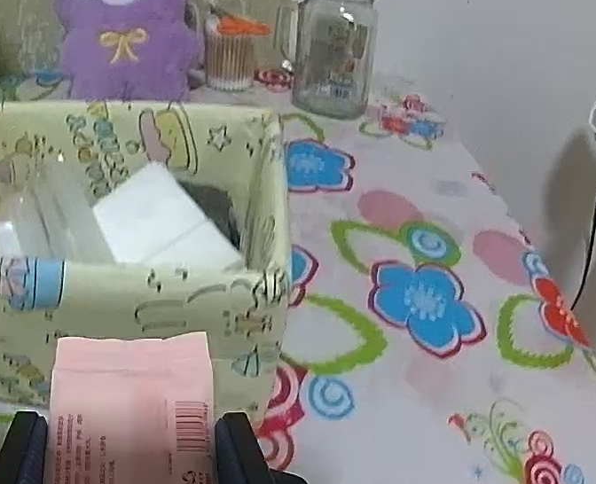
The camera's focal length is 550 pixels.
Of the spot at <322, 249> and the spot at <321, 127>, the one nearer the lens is the spot at <322, 249>.
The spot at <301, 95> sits 539 mm from the camera.
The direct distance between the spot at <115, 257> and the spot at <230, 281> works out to 88 mm.
